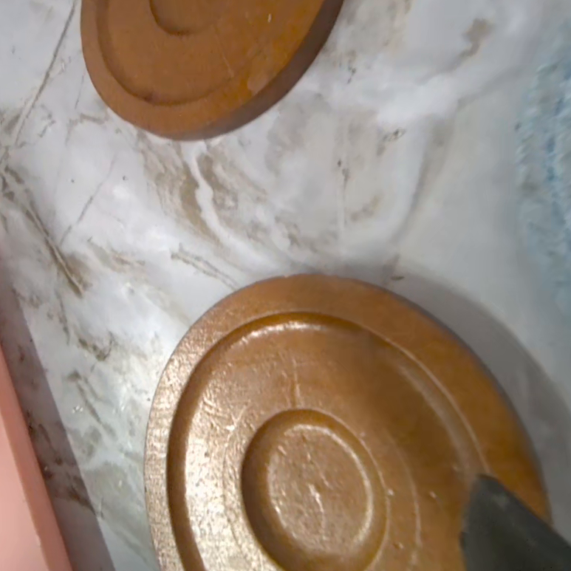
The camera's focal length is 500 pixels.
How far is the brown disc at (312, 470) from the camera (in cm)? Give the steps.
True span: about 10.8 cm
Edges: (145, 470), (535, 470)
Span in the image = 535 - 145 = 390 px
Distance = focal length * true span / span in the image = 500 * 10.8 / 390 = 13.8 cm
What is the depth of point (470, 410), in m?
0.113
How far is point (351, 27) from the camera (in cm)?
15.1
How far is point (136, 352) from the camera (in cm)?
18.0
